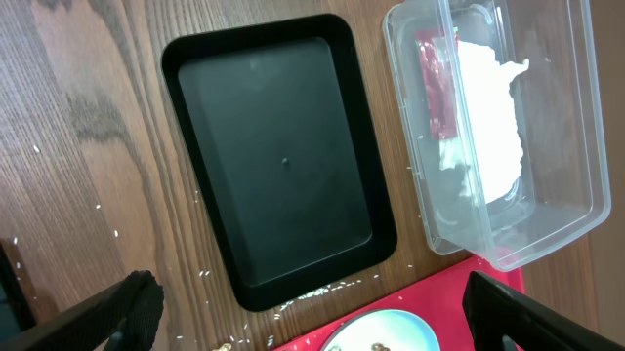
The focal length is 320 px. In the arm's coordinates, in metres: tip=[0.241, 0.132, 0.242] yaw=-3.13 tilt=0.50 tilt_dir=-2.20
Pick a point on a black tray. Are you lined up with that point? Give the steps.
Black tray: at (264, 79)
Going straight down, the gripper lands at: (236, 193)
Error right in the image ≈ 0.029 m
Error up in the image ≈ 0.124 m
Image right, in the arm's axes = (cos(yaw), sin(yaw)) = (cos(-3.13), sin(-3.13)) = (-1.000, -0.012)
Image up, in the arm's axes = (-sin(yaw), cos(yaw)) = (0.012, -1.000)
Move = error right × image right + error up × image up = 0.029 × (-1.000, -0.012) + 0.124 × (0.012, -1.000) = (-0.028, -0.124) m
Target = tip + move = (0.241, 0.132) + (-0.028, -0.124) = (0.213, 0.008) m
Length of the move = √((-0.028)² + (-0.124)²) = 0.127 m
Lined up (within 0.02 m)? 0.127 ≥ 0.02, so no
